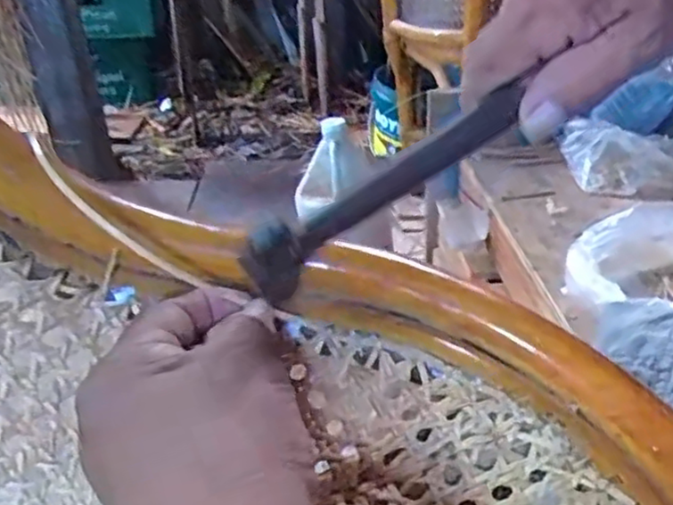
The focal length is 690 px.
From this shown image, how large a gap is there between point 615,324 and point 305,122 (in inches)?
86.03

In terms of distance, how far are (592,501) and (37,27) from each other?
63.71 inches

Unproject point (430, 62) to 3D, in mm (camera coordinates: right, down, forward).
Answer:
(158, -320, 1154)

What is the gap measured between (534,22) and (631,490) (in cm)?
16.3

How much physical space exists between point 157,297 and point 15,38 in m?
1.384

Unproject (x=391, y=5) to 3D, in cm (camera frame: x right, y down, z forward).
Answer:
(10.7, -47.8, 132.7)

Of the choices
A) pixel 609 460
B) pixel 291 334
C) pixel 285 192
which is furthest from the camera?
pixel 285 192

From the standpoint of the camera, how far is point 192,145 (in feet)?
7.965

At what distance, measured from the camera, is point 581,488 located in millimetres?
223

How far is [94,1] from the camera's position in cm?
251.0

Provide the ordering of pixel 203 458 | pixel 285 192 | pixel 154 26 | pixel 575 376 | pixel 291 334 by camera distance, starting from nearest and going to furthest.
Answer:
pixel 203 458 → pixel 575 376 → pixel 291 334 → pixel 285 192 → pixel 154 26

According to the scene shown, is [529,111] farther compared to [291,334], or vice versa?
[291,334]

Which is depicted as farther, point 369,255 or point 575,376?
point 369,255

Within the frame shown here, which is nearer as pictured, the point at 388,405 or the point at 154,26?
the point at 388,405

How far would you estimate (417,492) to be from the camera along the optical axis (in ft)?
0.798

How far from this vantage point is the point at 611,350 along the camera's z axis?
377mm

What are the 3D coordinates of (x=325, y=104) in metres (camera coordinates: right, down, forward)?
(-0.038, -0.550, 2.579)

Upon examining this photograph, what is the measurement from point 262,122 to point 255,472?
2.445m

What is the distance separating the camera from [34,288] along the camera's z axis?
277 mm

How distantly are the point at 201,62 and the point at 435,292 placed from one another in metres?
2.735

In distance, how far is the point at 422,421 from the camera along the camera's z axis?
0.846 ft

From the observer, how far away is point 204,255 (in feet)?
0.948

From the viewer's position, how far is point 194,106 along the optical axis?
2.611 meters
